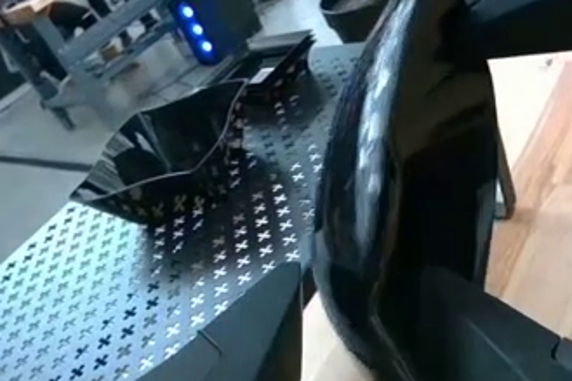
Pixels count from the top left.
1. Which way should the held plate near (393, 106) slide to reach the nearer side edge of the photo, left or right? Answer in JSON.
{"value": "right"}
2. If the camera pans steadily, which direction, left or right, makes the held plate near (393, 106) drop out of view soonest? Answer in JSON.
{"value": "left"}
